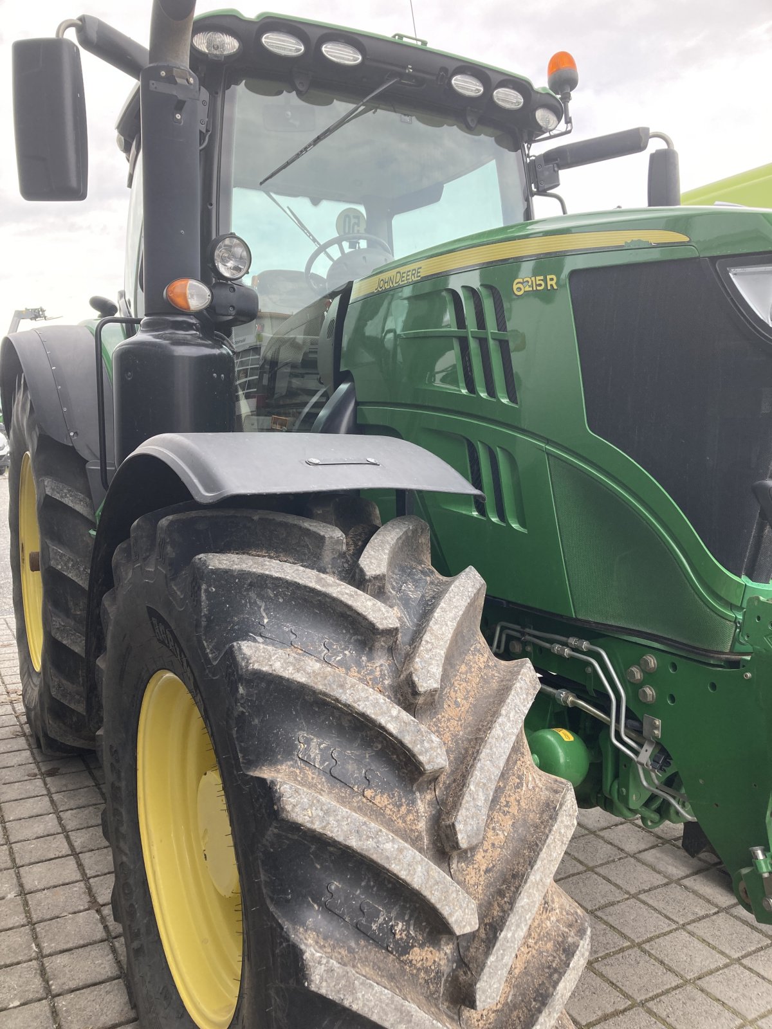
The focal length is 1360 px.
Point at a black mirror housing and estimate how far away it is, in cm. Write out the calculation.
Pixel: (49, 121)
Endpoints: (44, 40), (56, 199)
Size in the image = √((56 - 44)² + (199 - 40)²) = 159 px
Real size ≈ 38.1 cm
Distance from the camera = focal length × real size / size in the image = 1360 × 38.1 / 159 = 325.9 cm
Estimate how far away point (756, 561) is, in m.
2.832
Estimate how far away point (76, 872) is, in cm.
401.0
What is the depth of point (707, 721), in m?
2.840
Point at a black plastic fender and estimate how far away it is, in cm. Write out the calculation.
Pixel: (246, 482)
Endpoints: (98, 534), (428, 451)
Size in the image = √((428 - 98)² + (534 - 451)²) = 340 px
Real size ≈ 71.4 cm
Distance from the camera = focal length × real size / size in the image = 1360 × 71.4 / 340 = 285.6 cm
